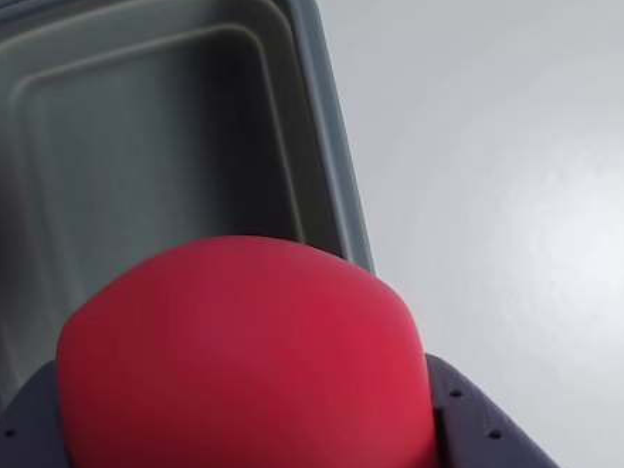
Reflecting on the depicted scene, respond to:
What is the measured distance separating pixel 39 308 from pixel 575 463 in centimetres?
20.1

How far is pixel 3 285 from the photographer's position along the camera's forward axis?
0.742 ft

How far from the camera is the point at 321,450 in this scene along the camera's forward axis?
9.4 cm

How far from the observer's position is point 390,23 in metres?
0.271

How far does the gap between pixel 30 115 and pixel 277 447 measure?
19.0cm

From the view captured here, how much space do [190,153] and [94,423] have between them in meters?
0.169

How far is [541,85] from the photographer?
269 millimetres

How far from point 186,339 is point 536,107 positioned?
205mm

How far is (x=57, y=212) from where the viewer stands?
254 mm

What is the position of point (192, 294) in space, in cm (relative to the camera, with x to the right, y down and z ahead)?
(-1.6, 0.8, 10.4)

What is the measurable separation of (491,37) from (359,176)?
7.0 centimetres

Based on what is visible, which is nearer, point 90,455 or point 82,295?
point 90,455

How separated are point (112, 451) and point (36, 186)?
173mm

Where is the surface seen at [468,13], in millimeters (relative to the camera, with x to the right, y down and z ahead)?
(56, -80, 270)

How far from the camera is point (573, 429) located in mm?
268

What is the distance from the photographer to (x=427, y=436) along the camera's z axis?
0.106 meters

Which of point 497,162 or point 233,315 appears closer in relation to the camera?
point 233,315

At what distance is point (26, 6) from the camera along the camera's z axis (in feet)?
0.617

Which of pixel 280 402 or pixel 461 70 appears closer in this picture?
pixel 280 402

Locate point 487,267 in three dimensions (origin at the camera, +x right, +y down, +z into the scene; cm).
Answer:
(6.2, 1.2, 27.0)

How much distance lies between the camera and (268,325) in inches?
3.94
